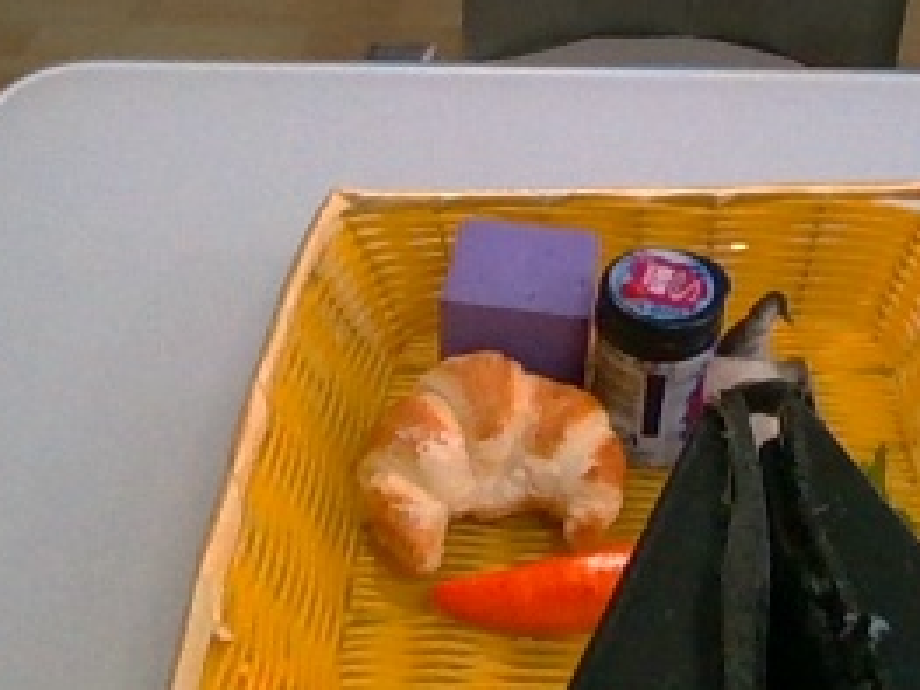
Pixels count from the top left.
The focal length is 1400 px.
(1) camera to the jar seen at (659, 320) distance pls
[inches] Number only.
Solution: 19.6
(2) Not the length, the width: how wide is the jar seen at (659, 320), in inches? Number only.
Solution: 1.6
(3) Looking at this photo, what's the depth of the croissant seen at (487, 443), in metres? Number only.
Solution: 0.500
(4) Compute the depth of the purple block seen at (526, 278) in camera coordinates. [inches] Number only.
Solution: 21.5
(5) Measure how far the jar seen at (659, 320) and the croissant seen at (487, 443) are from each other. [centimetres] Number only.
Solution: 7.5
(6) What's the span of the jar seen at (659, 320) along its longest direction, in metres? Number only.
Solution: 0.076
